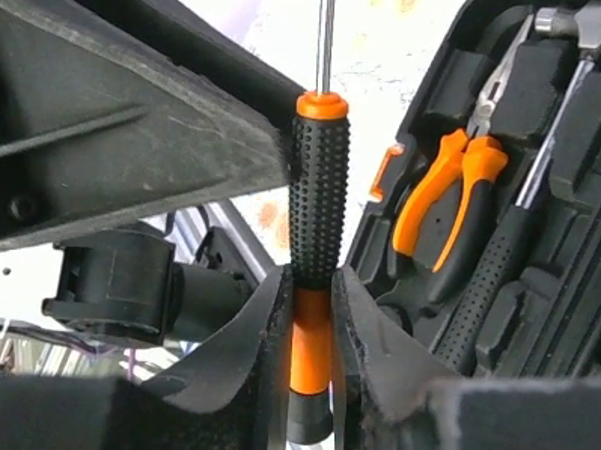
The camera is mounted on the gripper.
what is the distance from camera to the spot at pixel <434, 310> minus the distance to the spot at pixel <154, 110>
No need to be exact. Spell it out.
One hundred ninety millimetres
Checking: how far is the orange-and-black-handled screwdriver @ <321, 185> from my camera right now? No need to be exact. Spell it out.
One hundred twenty-eight millimetres
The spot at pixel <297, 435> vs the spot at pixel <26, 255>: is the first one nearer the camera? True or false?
True
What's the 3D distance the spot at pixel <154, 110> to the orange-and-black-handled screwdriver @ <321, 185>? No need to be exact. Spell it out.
Thirty-nine millimetres
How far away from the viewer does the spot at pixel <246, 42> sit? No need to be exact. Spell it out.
Six hundred forty-two millimetres
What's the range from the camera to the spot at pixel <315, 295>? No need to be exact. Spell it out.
One hundred forty-one millimetres
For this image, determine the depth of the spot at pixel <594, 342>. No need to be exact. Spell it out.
Two hundred thirty-one millimetres
